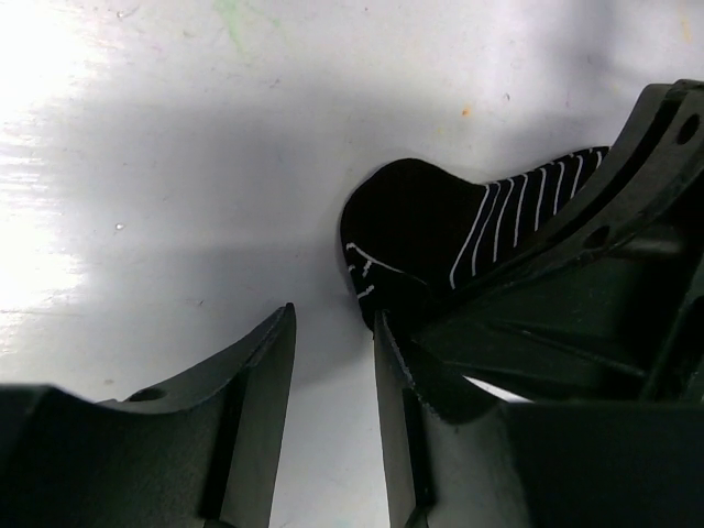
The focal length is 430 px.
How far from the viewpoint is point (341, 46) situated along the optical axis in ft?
0.445

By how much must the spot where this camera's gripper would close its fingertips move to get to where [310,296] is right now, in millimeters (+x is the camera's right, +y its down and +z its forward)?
(-8, -7, 6)

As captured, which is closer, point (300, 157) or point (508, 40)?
point (300, 157)

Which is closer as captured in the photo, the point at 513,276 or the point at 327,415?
the point at 513,276

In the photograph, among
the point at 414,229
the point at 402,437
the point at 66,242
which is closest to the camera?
the point at 402,437

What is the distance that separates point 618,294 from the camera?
0.415 ft

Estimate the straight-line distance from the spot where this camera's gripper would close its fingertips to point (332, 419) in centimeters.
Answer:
5.2

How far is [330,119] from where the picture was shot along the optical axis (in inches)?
5.54

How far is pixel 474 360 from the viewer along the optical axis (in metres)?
0.154

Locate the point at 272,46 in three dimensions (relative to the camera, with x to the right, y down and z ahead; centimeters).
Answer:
(-2.3, -6.5, 12.6)

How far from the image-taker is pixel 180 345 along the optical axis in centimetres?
13.8

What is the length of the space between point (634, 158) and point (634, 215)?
0.027m

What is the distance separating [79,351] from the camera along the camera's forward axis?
0.410 ft

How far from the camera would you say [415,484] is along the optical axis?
62 mm

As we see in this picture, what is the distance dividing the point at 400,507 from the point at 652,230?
9.4cm

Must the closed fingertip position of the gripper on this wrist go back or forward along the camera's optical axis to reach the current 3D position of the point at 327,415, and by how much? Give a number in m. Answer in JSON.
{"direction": "forward", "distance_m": 0.025}

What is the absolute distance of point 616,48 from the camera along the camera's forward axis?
0.631 ft

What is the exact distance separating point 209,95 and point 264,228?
4.3 cm

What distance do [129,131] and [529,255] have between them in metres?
0.128

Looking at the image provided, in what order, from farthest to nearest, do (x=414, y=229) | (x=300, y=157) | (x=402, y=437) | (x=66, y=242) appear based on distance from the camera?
(x=414, y=229) → (x=300, y=157) → (x=66, y=242) → (x=402, y=437)

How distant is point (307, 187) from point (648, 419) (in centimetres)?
12.3

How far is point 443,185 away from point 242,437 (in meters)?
0.118

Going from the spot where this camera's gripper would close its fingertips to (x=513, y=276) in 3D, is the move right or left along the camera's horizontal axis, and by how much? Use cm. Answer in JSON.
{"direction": "right", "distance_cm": 5.9}

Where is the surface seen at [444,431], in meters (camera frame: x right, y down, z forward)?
(0.010, 0.017, 0.043)

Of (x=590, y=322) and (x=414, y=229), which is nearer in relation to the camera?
(x=590, y=322)

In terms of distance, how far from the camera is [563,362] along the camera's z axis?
0.142 meters

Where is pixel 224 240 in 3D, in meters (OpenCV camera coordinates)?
(-0.040, -0.008, 0.136)
